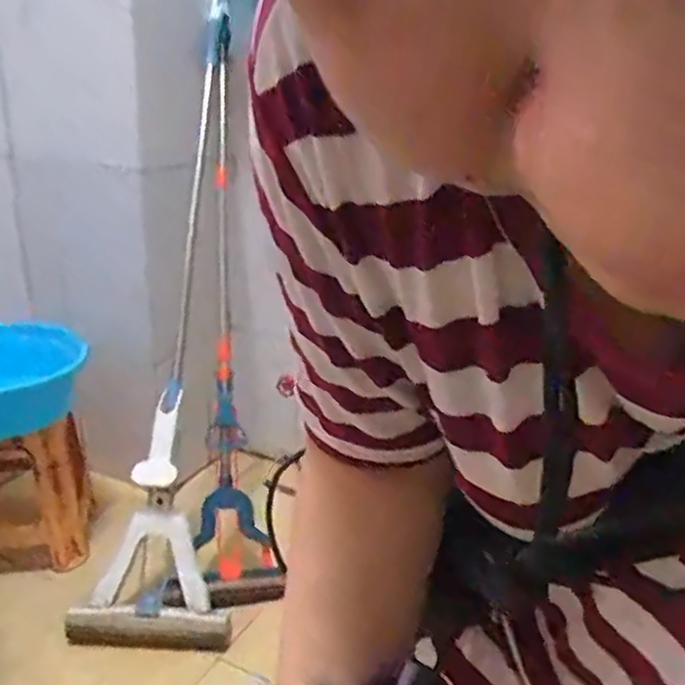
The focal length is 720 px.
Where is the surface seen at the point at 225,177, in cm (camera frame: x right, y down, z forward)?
(-23.9, -33.6, 146.5)

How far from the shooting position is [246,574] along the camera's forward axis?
1.36 meters

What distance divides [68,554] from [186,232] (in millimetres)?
720

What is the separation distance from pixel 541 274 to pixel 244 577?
1.20 metres

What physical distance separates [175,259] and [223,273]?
105 mm

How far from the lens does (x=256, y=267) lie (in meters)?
1.57

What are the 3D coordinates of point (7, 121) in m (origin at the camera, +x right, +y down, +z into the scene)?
(-0.722, -0.476, 1.542)

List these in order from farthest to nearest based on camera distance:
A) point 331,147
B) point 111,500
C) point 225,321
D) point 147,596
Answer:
point 111,500 > point 225,321 > point 147,596 > point 331,147

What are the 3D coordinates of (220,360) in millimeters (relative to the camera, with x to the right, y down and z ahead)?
(-240, 35, 1408)

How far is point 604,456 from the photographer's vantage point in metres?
0.32

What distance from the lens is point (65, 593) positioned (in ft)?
4.92

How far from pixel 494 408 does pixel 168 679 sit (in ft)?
3.99

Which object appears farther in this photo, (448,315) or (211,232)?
(211,232)

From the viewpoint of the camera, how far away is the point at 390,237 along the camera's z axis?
28.9 centimetres

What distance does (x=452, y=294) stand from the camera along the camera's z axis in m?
0.29

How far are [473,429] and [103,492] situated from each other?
1393 mm

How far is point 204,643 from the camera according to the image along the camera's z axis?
4.020 ft

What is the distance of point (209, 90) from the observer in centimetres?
145.2

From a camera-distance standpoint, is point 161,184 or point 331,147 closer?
point 331,147

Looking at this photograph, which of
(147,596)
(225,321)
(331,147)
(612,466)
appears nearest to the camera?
(331,147)

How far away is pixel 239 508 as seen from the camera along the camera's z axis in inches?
54.63

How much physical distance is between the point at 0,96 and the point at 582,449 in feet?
5.33
